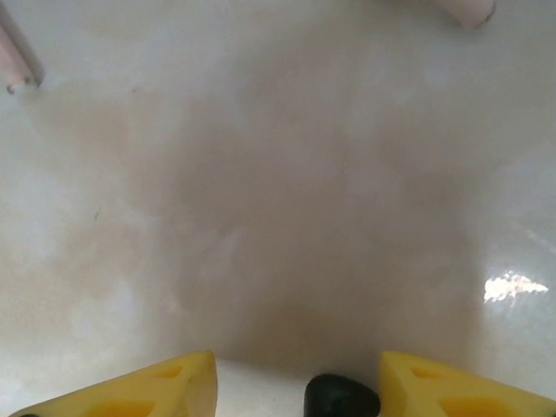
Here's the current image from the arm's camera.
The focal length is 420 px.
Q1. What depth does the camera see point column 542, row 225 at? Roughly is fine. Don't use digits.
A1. Three inches

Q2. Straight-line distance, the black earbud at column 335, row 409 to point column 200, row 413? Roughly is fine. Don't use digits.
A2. One inch

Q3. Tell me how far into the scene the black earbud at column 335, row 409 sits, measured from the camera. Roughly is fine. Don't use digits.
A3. Four inches

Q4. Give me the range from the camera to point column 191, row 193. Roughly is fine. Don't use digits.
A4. Four inches

